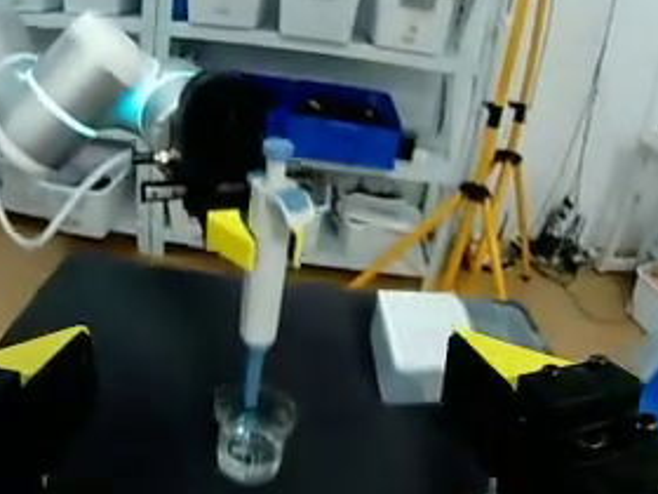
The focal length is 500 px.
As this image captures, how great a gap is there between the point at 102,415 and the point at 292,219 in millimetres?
329

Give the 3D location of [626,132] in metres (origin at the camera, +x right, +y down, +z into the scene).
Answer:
(1.637, -0.538, 2.302)

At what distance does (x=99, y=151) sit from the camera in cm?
198.0

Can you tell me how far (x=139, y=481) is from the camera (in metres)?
0.391

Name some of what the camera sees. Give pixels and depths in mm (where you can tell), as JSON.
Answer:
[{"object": "pipette", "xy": [266, 248], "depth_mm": 292}, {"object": "white box", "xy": [428, 342], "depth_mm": 528}, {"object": "beaker", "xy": [254, 436]}]

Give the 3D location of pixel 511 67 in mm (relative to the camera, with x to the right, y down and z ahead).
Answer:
(616, -566, 1484)

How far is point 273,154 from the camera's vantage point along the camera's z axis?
268 millimetres

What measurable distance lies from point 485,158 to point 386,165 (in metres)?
0.353

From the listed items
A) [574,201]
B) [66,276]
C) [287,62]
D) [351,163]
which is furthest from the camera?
[574,201]

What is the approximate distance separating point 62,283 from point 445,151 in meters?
1.663

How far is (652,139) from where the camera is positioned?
189.9 centimetres

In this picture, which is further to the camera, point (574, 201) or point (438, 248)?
point (574, 201)

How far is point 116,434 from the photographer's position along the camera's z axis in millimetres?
429

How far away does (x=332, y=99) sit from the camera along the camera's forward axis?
202.2 cm

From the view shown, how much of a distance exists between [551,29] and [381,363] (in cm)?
209.8

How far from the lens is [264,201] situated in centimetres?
27.9

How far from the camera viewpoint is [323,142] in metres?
1.682

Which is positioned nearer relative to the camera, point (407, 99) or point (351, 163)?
point (351, 163)
